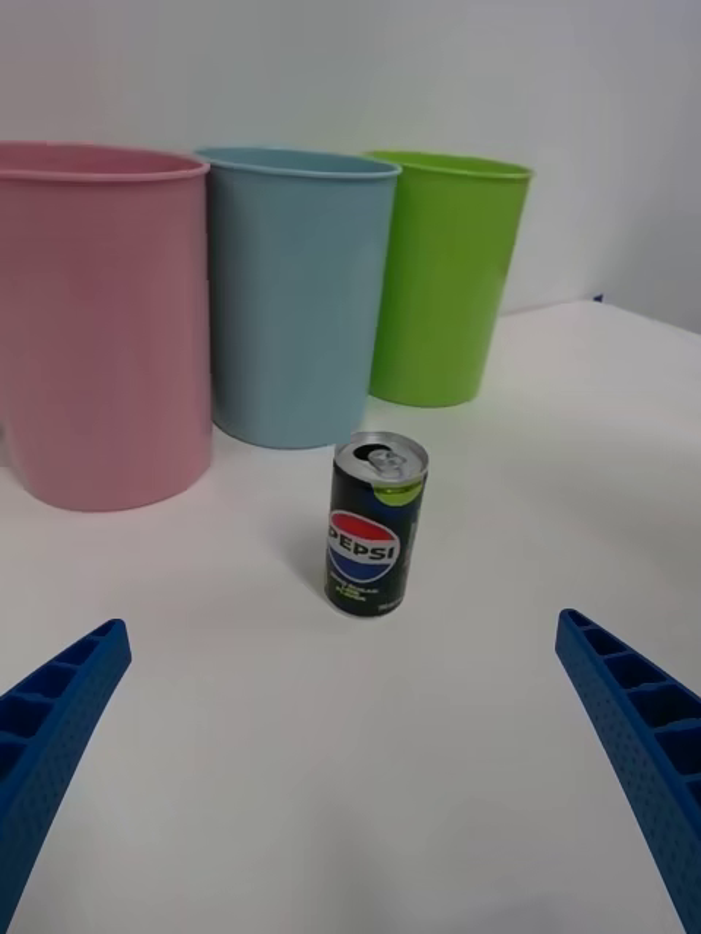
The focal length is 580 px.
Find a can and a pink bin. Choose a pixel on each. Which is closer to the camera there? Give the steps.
Can: pixel (376, 491), depth ≈ 29.8 cm
Pink bin: pixel (105, 332), depth ≈ 34.7 cm
Comparison: 29.8 < 34.7
Closer to the camera: can
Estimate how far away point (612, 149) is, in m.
0.802
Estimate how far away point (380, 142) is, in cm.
58.2
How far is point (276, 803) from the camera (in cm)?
25.1
